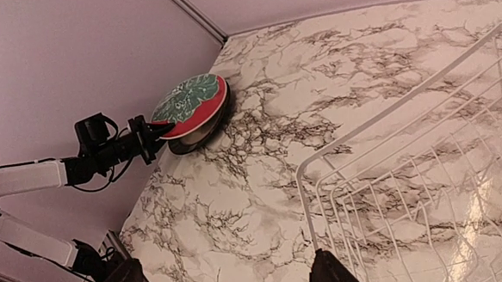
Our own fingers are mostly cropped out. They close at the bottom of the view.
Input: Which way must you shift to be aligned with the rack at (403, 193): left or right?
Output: Right.
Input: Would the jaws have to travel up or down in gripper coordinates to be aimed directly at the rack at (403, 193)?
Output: Down.
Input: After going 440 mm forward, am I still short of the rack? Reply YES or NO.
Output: NO.
